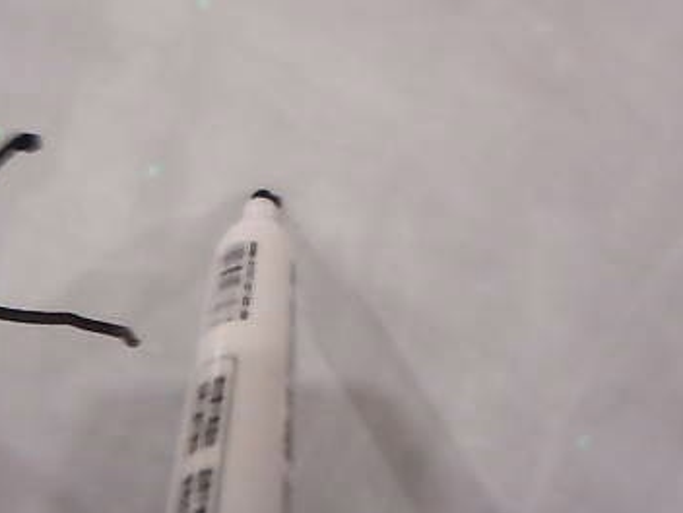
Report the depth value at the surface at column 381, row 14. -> Its depth is about 17.1 cm.
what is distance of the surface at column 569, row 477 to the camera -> 18.5 cm, roughly.
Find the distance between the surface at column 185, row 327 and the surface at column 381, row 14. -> The distance is about 7.7 cm.
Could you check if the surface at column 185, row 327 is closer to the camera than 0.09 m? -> No.
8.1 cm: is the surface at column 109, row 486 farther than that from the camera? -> Yes.
